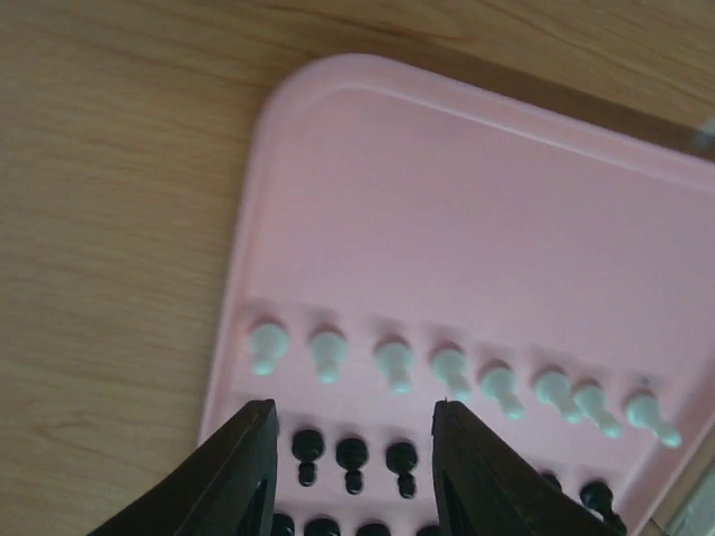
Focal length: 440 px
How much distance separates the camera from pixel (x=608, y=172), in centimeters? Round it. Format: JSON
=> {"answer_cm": 16}
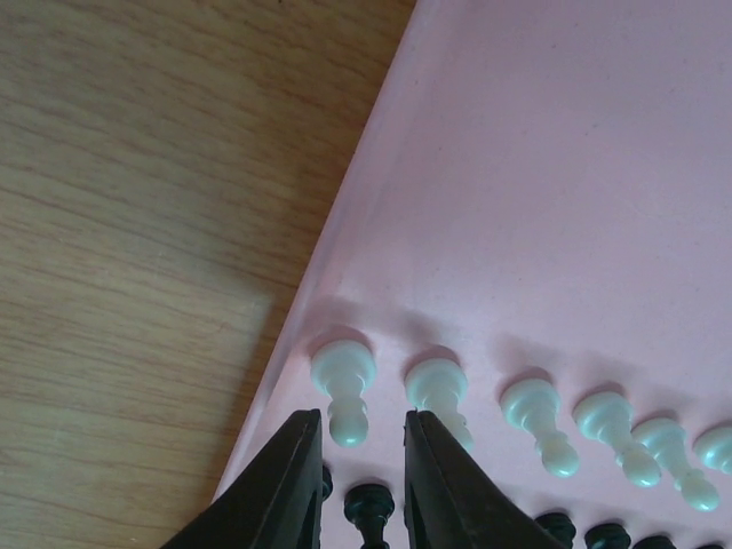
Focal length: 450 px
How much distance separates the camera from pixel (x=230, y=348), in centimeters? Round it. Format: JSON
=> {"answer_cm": 11}
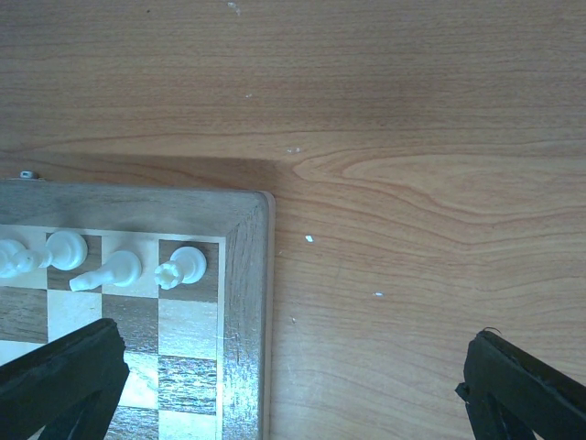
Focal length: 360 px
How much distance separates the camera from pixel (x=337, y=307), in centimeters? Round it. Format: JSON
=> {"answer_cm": 20}
